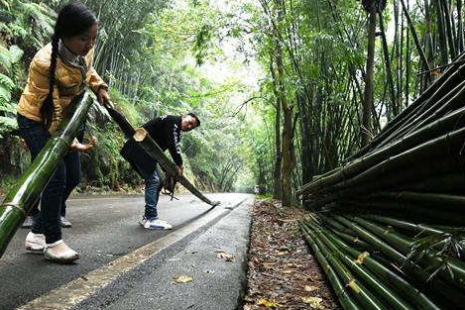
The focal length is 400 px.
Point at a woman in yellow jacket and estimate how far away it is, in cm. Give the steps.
Pixel: (47, 116)
Edges: (45, 257), (72, 1)
Apparent span = sqrt((72 - 45)^2 + (257 - 1)^2) = 257 px
Actual span: about 151.5 cm
Distance from the camera = focal length * actual span / apparent span = 400 * 151.5 / 257 = 235.8 cm
